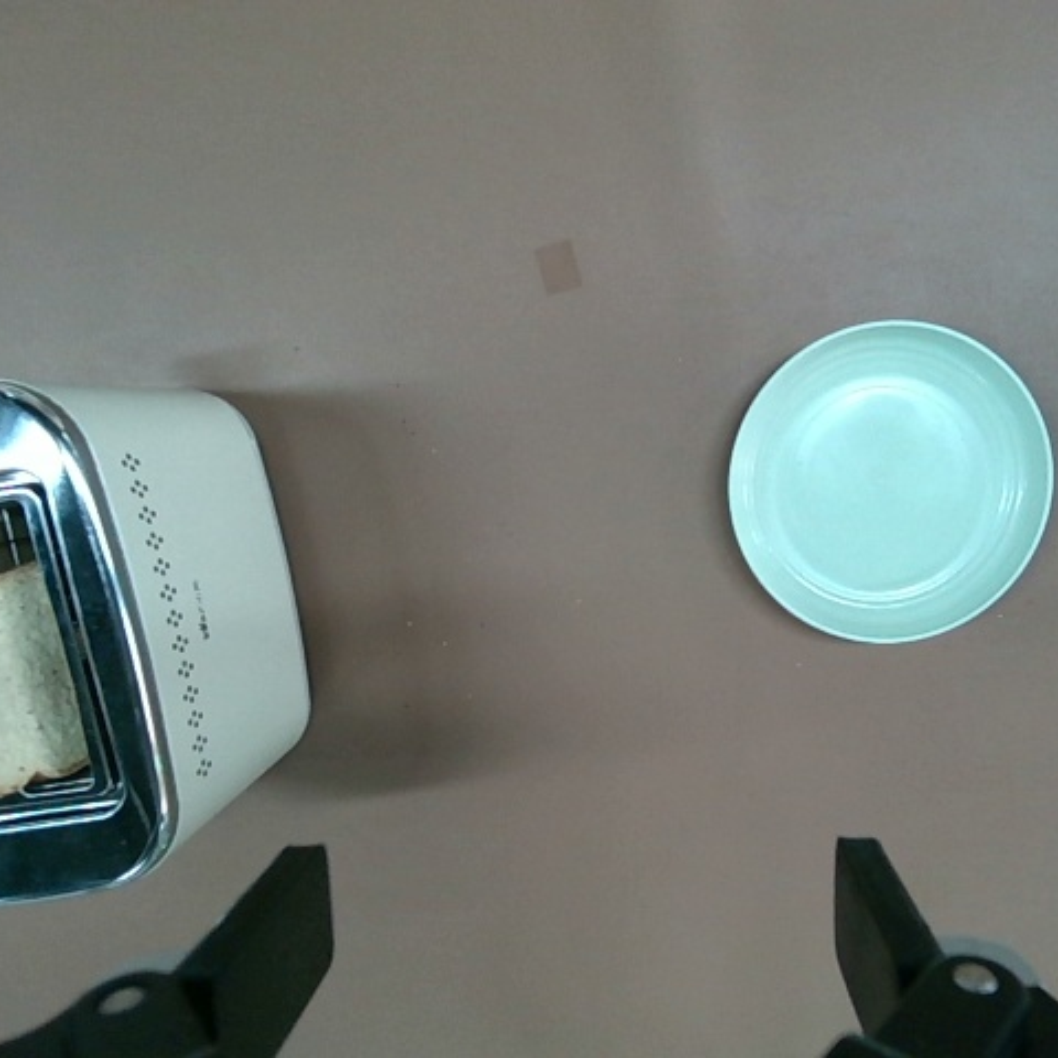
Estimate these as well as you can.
If this picture were projected onto a translucent screen, which side would the plate at column 891, row 479 be on for someone watching from behind it: right or left?
Answer:
Left.
Suppose the picture is shown in a mirror. Does the toaster then appear on the right?
Answer:
Yes.
